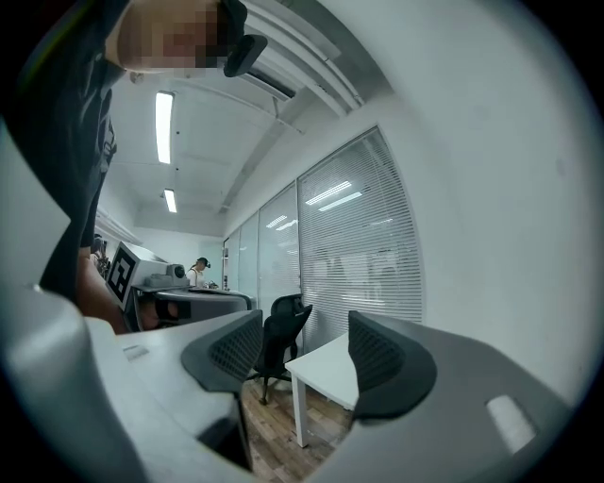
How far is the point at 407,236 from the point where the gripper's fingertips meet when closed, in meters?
1.013

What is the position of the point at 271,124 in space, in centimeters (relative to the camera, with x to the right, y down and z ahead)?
(-51.9, -197.5, 202.8)

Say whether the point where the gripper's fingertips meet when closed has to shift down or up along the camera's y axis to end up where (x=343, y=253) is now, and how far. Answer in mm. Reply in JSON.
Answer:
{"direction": "down", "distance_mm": 60}

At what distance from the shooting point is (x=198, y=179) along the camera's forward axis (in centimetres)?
312.0

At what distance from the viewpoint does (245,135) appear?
2231mm

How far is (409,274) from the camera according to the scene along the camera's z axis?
2.575 feet

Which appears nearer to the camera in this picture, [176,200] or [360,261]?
[360,261]

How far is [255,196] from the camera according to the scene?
288.4cm

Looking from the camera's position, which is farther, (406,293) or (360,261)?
(360,261)

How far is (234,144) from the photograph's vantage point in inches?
94.20

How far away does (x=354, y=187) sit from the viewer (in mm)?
1175

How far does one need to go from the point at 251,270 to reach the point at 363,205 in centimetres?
230.0

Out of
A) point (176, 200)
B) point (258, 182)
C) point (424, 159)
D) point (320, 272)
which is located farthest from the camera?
point (176, 200)

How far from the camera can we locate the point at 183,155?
227.7 cm

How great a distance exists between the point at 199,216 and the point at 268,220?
384.3 cm

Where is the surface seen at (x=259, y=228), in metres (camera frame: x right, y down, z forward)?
(-0.779, -0.207, 2.542)

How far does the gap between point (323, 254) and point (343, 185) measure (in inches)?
27.01

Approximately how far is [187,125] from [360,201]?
10.226 feet

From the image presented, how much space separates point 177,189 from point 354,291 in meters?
4.916

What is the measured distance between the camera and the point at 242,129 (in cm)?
209.6

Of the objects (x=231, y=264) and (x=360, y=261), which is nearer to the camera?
(x=360, y=261)

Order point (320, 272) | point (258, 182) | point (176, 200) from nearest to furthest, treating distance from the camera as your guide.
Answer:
point (320, 272)
point (258, 182)
point (176, 200)

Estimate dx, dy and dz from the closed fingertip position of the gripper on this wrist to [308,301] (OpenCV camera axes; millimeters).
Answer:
(75, 590, 1316)

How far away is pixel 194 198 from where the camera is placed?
386.0 cm

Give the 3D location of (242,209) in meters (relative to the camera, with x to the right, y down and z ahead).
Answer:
(-1.532, -0.778, 3.472)

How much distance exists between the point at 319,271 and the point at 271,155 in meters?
2.481

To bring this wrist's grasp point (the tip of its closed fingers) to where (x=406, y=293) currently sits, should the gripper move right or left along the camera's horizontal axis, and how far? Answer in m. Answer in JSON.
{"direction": "right", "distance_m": 0.690}
